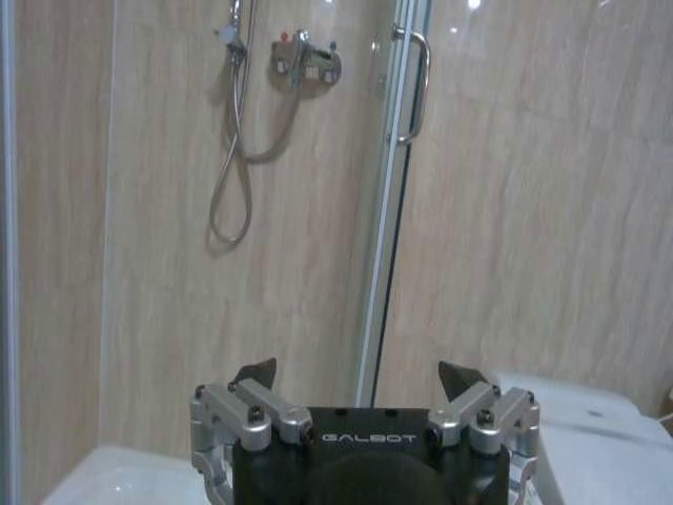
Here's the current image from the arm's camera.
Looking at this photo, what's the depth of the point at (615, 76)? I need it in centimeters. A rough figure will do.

Maybe 111 centimetres.

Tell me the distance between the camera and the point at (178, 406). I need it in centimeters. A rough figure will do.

It's about 118 centimetres away.

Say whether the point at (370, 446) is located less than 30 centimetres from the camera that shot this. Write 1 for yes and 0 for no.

1

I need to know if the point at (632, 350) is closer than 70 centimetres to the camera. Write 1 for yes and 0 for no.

0

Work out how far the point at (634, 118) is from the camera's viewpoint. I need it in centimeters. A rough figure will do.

The camera is 112 centimetres from the point at (634, 118).

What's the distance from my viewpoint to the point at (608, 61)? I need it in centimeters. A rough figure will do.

Estimated at 111 centimetres.

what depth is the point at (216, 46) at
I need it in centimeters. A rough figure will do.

It's 107 centimetres away.

